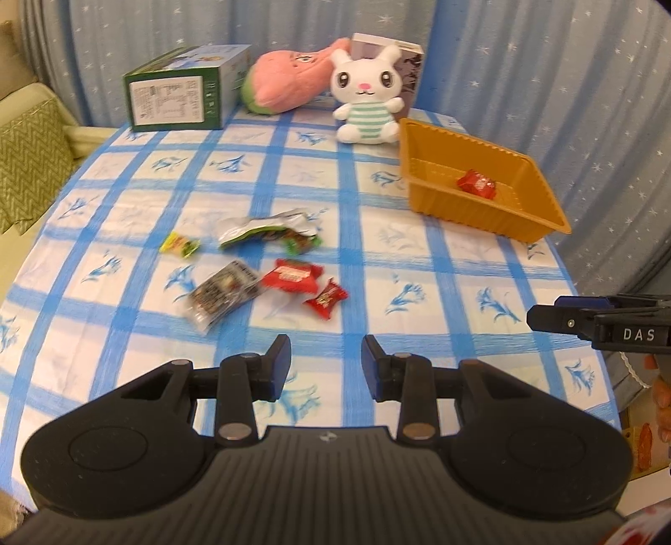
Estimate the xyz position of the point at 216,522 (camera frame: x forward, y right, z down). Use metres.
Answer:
(0.036, -0.019, 0.040)

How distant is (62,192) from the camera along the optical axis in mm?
364

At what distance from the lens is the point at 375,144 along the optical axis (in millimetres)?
544

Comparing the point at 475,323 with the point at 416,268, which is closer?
the point at 475,323

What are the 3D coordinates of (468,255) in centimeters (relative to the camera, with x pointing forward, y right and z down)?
(39.8, 17.9, -2.3)

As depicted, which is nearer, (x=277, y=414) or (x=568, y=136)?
(x=277, y=414)

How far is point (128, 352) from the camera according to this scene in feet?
0.821

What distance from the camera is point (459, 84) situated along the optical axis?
2.246ft

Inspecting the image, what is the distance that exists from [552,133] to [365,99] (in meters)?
0.562

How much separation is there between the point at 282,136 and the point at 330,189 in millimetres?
176

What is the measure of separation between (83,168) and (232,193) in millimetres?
317

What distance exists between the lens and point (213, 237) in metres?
0.357

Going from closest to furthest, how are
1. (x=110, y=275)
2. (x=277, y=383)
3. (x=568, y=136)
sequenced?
(x=277, y=383) < (x=110, y=275) < (x=568, y=136)

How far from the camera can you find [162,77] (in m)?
0.421

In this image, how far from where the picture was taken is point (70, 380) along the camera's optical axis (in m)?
0.214

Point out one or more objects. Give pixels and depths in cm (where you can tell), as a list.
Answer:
- red packet (291,275): 29.2 cm
- green box (180,94): 45.4 cm
- yellow-green candy (180,244): 32.8 cm
- silver-green wrapper (268,228): 34.4 cm
- dark clear-wrapped packet (221,293)
- white bunny plush (367,97): 47.4 cm

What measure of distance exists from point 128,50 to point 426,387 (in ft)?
4.180

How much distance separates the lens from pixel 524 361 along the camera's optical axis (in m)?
0.304
